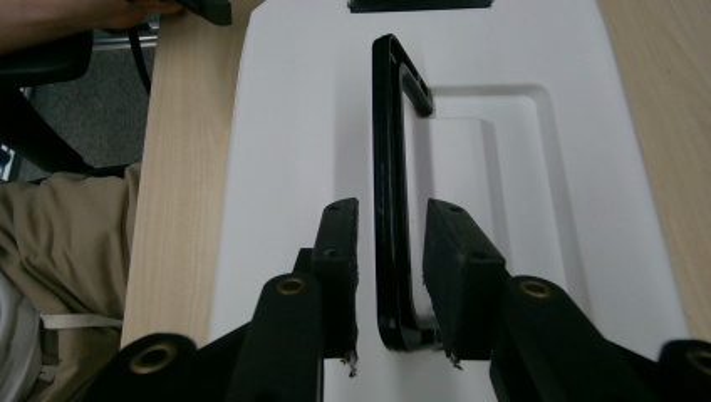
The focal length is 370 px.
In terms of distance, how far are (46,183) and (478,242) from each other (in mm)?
493

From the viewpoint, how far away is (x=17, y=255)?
1.174ft

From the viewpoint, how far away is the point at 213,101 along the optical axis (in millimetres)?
337

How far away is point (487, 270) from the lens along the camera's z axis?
0.07m

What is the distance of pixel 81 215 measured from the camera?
0.38 metres

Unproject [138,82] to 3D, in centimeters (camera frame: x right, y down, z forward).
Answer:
(-69.3, -37.8, 115.8)

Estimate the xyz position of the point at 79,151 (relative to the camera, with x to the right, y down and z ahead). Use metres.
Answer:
(-0.837, -0.150, 1.099)

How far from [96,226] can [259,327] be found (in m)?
0.40

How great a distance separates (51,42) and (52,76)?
0.03m

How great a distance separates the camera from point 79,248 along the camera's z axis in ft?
1.20

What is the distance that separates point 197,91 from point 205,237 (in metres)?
0.14

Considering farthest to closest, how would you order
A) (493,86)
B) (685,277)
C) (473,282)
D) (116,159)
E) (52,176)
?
1. (116,159)
2. (52,176)
3. (685,277)
4. (493,86)
5. (473,282)

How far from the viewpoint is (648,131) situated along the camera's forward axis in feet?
1.01

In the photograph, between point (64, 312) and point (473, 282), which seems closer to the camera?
point (473, 282)

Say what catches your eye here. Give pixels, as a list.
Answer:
- handle [386, 151]

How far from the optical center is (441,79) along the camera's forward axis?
187 millimetres

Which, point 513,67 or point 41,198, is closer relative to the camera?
point 513,67

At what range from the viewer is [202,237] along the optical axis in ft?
0.97
